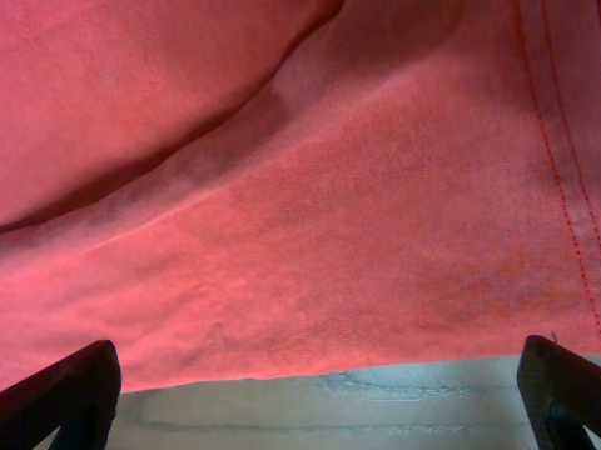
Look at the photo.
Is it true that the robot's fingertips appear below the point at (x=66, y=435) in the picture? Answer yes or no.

No.

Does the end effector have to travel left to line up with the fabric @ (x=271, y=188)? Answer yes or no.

Yes

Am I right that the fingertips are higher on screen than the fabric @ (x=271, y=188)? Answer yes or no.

No.

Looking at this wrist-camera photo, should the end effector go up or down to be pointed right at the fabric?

Head up to aim at the fabric.

